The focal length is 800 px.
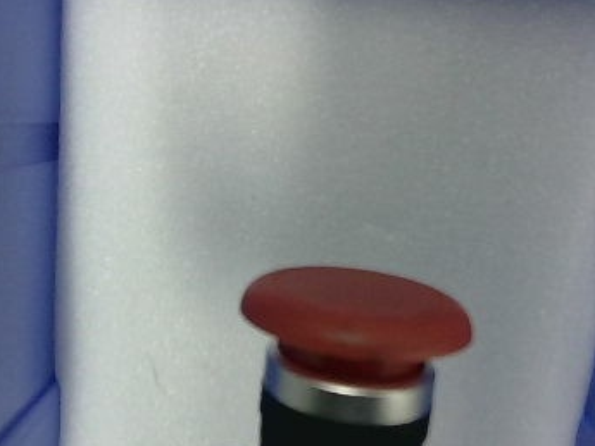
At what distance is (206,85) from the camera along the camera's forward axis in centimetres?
24.3

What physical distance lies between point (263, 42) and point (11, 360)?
0.386 ft

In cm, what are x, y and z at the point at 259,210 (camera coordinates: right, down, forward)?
(-1.2, -0.4, 24.9)

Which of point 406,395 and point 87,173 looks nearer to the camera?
point 406,395

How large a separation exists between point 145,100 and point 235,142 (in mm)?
30

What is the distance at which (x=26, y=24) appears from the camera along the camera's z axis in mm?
212

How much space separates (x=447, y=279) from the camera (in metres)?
0.253

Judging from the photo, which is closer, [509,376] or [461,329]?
[461,329]

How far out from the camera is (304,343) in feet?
0.445

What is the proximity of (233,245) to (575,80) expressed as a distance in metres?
0.115

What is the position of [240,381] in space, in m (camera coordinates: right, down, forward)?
(-0.018, 0.051, 0.258)

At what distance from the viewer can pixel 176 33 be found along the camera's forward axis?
240mm

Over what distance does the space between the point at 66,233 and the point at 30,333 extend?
0.112 ft

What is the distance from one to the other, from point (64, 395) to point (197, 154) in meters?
0.090

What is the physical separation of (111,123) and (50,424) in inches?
3.79

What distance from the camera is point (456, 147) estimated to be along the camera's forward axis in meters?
0.247

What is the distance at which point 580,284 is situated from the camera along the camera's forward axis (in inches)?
9.95

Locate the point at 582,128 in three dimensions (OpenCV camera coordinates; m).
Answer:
(0.086, -0.029, 0.245)

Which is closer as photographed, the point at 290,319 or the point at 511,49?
the point at 290,319

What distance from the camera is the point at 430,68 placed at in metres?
0.243

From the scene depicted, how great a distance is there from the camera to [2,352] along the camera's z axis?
0.694 ft
